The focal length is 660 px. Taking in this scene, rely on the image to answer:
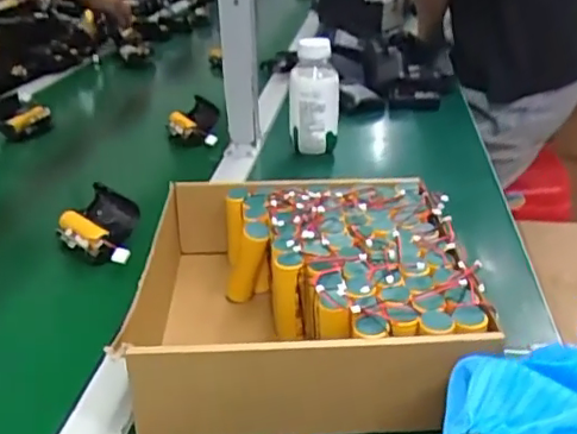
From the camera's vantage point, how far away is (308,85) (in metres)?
0.795

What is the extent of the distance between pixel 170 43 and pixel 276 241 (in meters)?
1.270

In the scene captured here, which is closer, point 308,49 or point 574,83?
point 308,49

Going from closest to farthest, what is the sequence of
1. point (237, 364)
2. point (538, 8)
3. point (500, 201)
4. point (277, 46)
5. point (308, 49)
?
point (237, 364) → point (500, 201) → point (308, 49) → point (538, 8) → point (277, 46)

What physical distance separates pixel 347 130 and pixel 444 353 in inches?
23.83

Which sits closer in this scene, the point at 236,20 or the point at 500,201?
the point at 500,201

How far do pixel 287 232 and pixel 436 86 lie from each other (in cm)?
66.1

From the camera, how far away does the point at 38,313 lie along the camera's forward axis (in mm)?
615

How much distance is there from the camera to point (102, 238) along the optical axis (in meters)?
0.619

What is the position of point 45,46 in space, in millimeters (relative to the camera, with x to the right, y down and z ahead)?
(-490, -344, 1334)

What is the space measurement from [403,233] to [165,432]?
0.729 ft

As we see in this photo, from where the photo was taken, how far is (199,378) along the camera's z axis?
0.394 metres

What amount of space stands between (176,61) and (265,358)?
1.390m

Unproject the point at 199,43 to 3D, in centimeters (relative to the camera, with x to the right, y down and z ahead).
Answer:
(-23.2, -45.2, 171.5)

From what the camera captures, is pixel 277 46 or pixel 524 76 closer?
pixel 524 76

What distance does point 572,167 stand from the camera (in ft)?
5.333

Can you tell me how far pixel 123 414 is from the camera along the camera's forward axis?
0.437 metres

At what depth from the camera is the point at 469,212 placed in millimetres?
671

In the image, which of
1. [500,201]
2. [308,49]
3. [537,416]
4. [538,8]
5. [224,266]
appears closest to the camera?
[537,416]

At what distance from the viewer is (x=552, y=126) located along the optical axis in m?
1.277

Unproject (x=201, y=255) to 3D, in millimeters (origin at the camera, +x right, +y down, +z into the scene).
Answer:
(-81, 35, 616)

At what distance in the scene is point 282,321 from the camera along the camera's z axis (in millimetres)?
496

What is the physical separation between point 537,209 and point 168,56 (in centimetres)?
94.8
